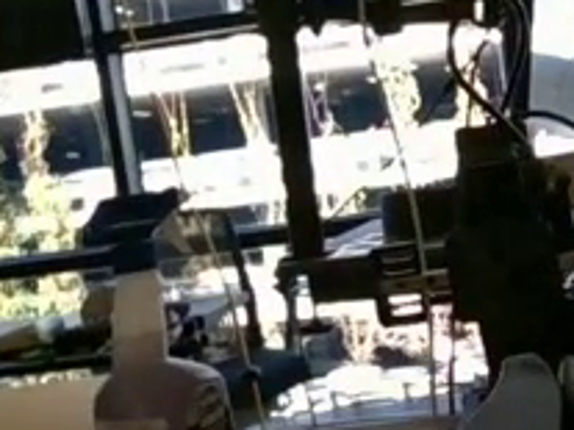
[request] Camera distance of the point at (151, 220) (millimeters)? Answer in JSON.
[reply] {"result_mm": 768}
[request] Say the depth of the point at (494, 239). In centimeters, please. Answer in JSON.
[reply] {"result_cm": 56}
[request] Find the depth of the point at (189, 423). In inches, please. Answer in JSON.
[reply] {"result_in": 27}
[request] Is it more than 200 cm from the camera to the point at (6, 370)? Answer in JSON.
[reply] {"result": true}
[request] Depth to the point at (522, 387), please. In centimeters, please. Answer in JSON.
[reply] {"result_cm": 9}
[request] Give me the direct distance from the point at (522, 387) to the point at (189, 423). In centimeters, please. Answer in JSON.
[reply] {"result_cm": 63}
